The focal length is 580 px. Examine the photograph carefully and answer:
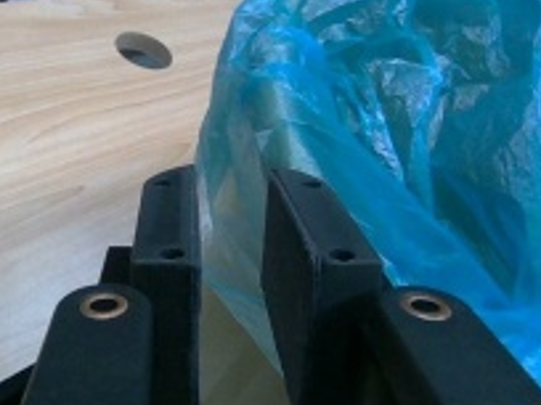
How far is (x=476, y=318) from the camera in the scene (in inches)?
2.84

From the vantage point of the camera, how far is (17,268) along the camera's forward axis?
0.288 meters

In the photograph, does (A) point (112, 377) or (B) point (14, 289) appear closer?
(A) point (112, 377)

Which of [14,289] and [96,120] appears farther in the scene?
[96,120]

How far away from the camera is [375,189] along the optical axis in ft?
0.452

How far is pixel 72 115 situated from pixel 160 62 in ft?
0.382

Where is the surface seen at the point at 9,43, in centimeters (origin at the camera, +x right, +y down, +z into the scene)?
(-19.4, -11.9, 40.2)

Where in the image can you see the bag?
[465, 133]

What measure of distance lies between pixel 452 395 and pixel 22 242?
28.6 cm

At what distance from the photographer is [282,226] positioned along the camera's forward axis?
9.2 cm

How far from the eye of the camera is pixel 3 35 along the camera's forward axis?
1.329 ft

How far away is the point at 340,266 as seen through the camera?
7.6 cm

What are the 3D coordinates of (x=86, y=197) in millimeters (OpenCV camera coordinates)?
(-114, -3, 342)

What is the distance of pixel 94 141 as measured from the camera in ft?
1.234

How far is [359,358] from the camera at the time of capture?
0.262 feet

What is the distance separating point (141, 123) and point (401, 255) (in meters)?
0.309

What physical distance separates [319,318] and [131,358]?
28mm
